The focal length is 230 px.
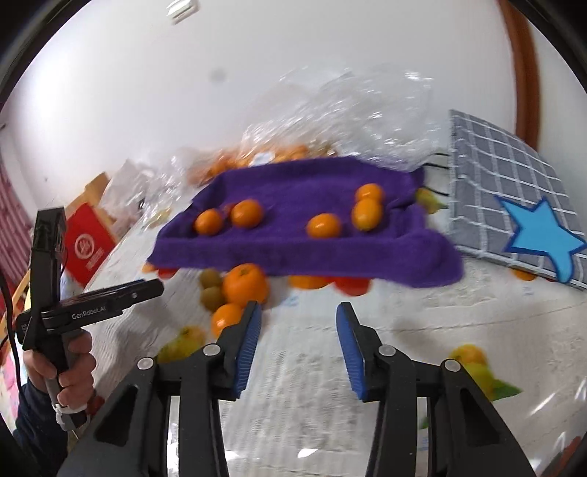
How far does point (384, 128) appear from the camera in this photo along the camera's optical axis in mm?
319

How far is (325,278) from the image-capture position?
0.219 m

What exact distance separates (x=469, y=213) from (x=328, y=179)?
0.736 feet

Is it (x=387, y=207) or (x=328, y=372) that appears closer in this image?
(x=328, y=372)

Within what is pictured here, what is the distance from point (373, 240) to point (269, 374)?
14.1 centimetres

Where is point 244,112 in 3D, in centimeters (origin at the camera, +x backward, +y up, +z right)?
(-48.5, 34.7, -13.5)

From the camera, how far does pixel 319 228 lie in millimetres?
234

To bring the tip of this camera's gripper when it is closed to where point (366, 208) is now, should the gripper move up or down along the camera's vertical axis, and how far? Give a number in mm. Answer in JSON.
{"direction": "up", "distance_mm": 82}

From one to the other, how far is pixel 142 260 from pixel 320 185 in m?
0.324

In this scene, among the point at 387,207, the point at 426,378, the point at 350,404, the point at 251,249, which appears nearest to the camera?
the point at 426,378

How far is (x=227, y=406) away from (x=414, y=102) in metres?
0.421

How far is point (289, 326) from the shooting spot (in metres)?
0.189

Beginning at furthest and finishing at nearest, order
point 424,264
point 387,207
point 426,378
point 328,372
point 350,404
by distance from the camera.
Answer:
1. point 387,207
2. point 424,264
3. point 328,372
4. point 350,404
5. point 426,378

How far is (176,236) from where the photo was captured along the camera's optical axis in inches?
11.69

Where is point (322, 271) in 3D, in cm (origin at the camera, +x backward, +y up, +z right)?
(-21.8, -2.1, 2.4)

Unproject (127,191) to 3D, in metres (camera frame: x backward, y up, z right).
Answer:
(-0.534, 0.182, -0.527)

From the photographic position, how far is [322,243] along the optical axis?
0.203 meters

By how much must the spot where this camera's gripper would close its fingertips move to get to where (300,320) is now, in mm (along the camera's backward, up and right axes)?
(-62, -25, 1)

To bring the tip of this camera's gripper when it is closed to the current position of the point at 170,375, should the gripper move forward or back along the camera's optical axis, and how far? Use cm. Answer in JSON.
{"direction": "back", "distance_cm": 6.4}

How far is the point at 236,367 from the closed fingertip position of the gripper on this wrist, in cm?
6.1

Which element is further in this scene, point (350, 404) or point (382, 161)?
point (382, 161)

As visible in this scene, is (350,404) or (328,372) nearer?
(350,404)

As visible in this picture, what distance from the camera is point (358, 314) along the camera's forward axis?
0.183 m

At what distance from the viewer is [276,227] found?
290 mm

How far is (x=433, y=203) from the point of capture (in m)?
0.270

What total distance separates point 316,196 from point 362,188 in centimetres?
7.8

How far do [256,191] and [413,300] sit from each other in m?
0.307
